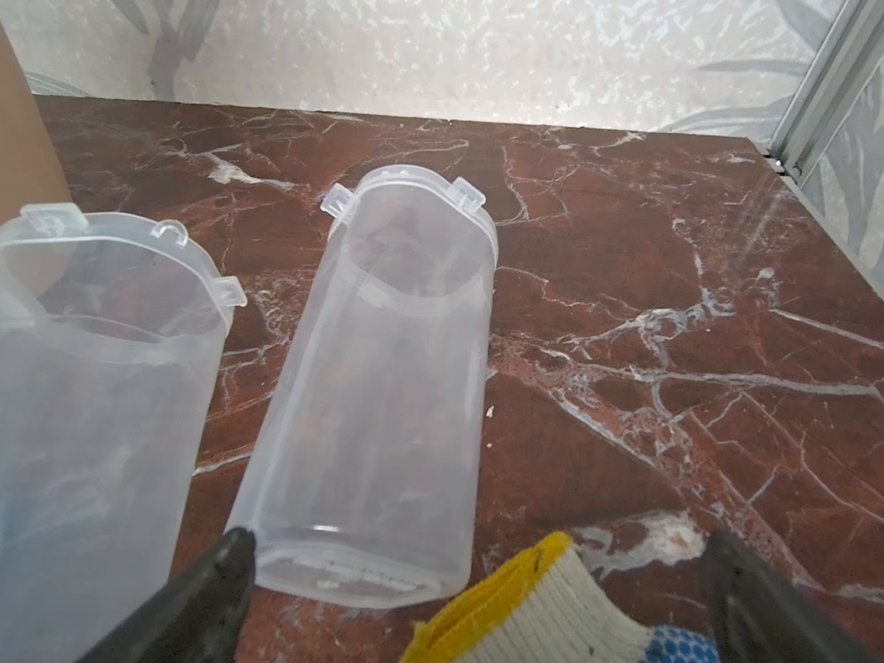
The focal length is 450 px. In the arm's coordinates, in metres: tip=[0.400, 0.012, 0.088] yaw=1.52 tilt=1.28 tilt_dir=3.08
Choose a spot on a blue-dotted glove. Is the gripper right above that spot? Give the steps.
Blue-dotted glove: at (541, 622)
Going straight down, the gripper lands at: (465, 630)
Error right in the picture: about 0.025 m
Error up in the picture: about 0.003 m
Picture right, in the arm's axes = (cos(yaw), sin(yaw)) = (cos(1.52), sin(1.52)) = (0.051, 0.999)
Picture up, in the arm's axes = (-sin(yaw), cos(yaw)) = (-0.999, 0.051)
Move = error right * picture right + error up * picture up = 0.025 * (0.051, 0.999) + 0.003 * (-0.999, 0.051) = (-0.002, 0.025) m
New position = tip + move = (0.400, 0.012) + (-0.002, 0.025) = (0.398, 0.037) m
Length of the move = sqrt((-0.002)^2 + 0.025^2) = 0.025 m
Lined up (within 0.02 m)? 0.025 >= 0.02, so no
